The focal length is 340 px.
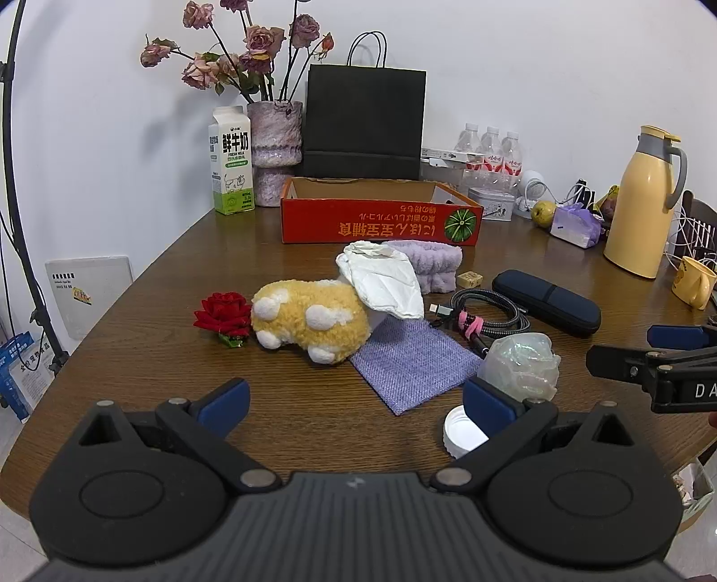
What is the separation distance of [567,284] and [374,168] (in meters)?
0.458

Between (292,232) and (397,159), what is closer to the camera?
(292,232)

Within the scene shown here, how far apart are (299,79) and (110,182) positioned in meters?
0.604

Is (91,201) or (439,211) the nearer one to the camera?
(439,211)

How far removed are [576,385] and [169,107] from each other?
978 millimetres

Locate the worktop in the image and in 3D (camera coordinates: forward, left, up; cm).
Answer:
[277, 402], at (22.6, 5.6, -7.4)

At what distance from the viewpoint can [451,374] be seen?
0.249m

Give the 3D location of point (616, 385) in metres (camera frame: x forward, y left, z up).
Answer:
(0.242, -0.249, -0.084)

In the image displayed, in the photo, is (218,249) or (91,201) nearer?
(218,249)

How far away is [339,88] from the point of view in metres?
0.602

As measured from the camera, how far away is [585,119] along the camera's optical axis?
2.380 ft

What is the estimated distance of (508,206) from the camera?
72.5 centimetres

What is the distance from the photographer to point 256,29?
1.449 ft

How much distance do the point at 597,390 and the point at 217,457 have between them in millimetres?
308

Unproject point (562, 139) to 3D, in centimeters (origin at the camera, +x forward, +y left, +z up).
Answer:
(76.2, -60.0, 46.4)

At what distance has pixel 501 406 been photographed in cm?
10.3

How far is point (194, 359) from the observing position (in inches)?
10.19

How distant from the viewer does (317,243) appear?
0.509 m
